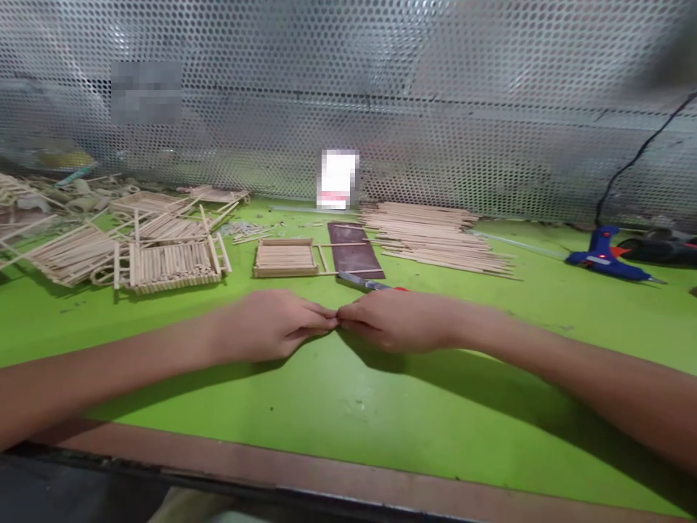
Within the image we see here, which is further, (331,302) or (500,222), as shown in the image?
(500,222)

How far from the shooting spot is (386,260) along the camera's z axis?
16.25 inches

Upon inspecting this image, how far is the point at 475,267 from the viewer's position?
0.43 m

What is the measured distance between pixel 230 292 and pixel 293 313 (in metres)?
0.14

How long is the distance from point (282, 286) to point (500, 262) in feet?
1.28

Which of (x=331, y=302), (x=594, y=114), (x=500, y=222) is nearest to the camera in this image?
(x=331, y=302)

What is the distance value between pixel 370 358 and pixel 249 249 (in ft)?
0.96

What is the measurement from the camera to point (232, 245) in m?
0.39

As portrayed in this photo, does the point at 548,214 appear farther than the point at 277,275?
Yes

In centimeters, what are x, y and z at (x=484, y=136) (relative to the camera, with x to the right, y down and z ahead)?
(25.2, -31.4, 47.7)

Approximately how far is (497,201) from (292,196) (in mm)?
505

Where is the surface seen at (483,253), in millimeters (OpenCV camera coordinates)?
(248, -19, 473)

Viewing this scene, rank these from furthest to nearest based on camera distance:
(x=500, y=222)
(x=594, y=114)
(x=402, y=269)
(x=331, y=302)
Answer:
(x=500, y=222)
(x=594, y=114)
(x=402, y=269)
(x=331, y=302)

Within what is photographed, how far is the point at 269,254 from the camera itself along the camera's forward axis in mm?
363

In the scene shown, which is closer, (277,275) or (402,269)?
(277,275)

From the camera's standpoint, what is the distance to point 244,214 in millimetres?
491

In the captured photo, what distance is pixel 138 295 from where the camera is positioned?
0.25 metres

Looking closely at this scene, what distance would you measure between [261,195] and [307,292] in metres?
0.42

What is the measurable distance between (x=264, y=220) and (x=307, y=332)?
1.155ft

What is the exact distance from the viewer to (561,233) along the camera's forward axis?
25.16 inches

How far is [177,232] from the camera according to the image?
1.169 ft

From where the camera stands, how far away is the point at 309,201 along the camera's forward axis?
0.60m

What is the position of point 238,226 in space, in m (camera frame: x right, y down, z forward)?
(-0.220, -0.091, 0.424)
